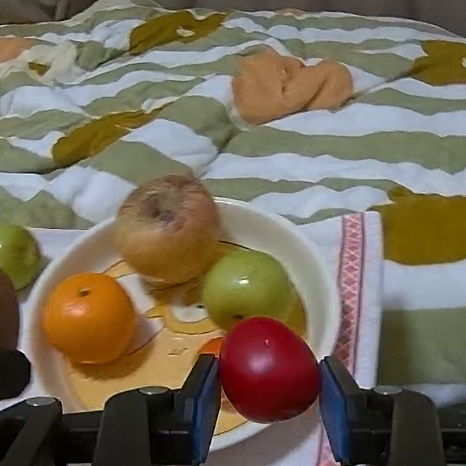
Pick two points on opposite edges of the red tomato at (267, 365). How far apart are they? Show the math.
True size ≈ 2.9 cm
Edges: (255, 317), (281, 420)
Apparent size = sqrt((281 - 255)^2 + (420 - 317)^2) = 106 px
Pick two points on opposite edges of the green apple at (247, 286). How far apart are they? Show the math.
True size ≈ 5.3 cm
Edges: (202, 295), (289, 279)
Apparent size = sqrt((289 - 202)^2 + (295 - 279)^2) = 88 px
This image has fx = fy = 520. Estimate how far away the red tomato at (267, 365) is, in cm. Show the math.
Depth = focal length * true size / apparent size = 520 * 2.9 / 106 = 14.2 cm
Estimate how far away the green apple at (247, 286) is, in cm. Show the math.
Depth = focal length * true size / apparent size = 520 * 5.3 / 88 = 31.3 cm
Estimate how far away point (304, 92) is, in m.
0.878
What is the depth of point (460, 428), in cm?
9.0
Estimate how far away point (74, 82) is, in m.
1.054
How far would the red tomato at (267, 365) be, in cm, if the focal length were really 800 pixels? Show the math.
Depth = focal length * true size / apparent size = 800 * 2.9 / 106 = 21.9 cm
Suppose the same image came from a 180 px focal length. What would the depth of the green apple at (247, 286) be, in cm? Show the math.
Depth = focal length * true size / apparent size = 180 * 5.3 / 88 = 10.8 cm
